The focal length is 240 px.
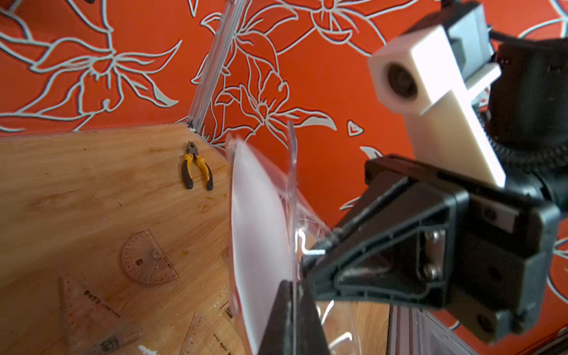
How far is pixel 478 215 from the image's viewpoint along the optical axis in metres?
0.12

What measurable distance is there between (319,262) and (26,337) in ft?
1.07

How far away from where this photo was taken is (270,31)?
60.6 centimetres

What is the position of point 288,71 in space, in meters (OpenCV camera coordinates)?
(0.014, -0.264, 0.609)

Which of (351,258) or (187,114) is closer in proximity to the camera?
(351,258)

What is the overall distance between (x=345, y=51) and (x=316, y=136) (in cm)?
20.4

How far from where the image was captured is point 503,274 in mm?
116

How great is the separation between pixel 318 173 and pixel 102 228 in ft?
1.50

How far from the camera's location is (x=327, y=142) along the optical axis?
1.991 feet

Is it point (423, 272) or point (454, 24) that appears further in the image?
point (423, 272)

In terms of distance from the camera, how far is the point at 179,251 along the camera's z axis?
0.41 m

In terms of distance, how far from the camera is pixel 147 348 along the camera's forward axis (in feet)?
0.98

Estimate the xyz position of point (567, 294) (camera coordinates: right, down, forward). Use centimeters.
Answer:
(55.8, 21.4, 46.1)

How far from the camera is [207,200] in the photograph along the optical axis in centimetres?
52.5

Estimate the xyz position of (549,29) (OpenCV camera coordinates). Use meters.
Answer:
(0.455, -0.236, 0.367)

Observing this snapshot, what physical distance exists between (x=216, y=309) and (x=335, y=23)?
586 mm

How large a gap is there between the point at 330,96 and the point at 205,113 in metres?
0.42

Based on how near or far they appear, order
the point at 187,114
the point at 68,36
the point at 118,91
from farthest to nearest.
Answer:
the point at 187,114, the point at 118,91, the point at 68,36

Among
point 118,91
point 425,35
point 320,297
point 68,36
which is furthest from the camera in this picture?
point 118,91

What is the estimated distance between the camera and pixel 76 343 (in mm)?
276

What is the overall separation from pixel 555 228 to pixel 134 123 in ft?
2.38

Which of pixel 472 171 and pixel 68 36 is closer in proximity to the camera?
pixel 472 171

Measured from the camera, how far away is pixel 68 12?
1.276ft
